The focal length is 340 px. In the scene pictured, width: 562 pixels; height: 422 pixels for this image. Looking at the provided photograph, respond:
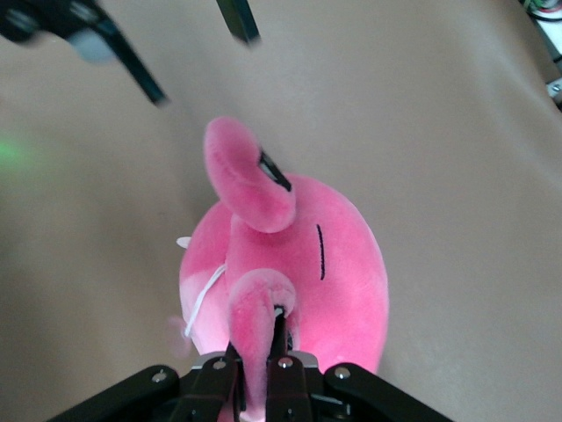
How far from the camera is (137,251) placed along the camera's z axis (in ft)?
1.954

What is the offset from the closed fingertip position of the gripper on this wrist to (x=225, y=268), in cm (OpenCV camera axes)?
(-2.0, -3.0, 1.7)

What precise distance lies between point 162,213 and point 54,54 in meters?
0.417

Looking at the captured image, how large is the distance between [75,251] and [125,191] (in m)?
0.142

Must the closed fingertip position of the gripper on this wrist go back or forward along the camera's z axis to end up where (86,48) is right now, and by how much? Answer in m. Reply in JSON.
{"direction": "forward", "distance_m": 0.092}

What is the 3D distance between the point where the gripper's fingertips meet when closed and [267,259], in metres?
0.037

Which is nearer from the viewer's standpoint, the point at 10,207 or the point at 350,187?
the point at 350,187

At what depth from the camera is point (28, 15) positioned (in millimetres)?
246

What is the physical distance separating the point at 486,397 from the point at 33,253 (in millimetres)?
793

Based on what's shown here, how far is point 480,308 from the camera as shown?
0.495 metres

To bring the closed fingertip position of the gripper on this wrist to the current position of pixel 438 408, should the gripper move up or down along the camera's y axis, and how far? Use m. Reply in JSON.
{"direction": "down", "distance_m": 0.224}

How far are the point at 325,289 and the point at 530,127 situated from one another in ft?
1.717

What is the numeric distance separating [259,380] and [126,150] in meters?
0.601

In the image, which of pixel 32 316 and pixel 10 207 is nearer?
pixel 32 316

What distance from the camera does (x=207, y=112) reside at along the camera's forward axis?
0.608m

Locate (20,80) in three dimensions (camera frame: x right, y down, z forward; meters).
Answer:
(-0.536, -0.269, 0.688)

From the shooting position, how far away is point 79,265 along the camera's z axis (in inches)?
24.03

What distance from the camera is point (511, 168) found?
1.679ft

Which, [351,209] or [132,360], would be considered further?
[132,360]

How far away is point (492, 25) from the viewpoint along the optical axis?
1.782 ft

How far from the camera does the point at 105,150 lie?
632mm

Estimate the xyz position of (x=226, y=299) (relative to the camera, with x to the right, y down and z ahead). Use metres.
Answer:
(-0.030, 0.045, 0.176)

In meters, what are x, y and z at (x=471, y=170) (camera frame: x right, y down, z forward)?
(0.290, -0.064, 0.521)

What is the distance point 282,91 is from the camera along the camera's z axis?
1.931 feet

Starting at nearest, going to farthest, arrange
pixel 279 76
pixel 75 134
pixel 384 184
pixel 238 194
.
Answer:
1. pixel 238 194
2. pixel 384 184
3. pixel 279 76
4. pixel 75 134

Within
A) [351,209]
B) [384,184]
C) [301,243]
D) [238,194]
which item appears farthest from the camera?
[384,184]

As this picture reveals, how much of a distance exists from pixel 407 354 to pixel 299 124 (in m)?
0.400
